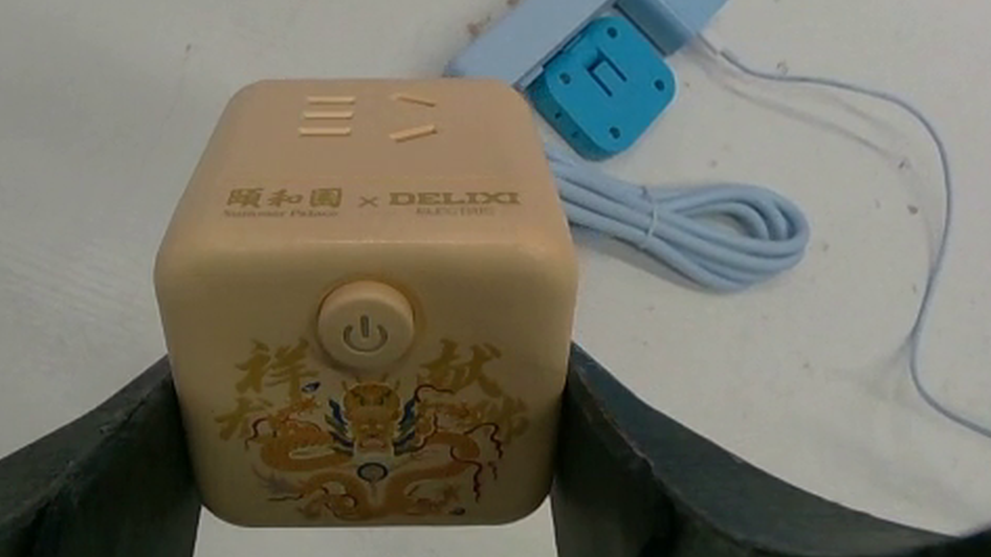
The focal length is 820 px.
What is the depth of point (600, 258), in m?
0.394
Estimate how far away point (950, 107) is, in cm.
48.9
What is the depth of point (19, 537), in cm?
7.2
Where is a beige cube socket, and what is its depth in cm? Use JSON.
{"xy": [365, 271], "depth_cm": 10.2}
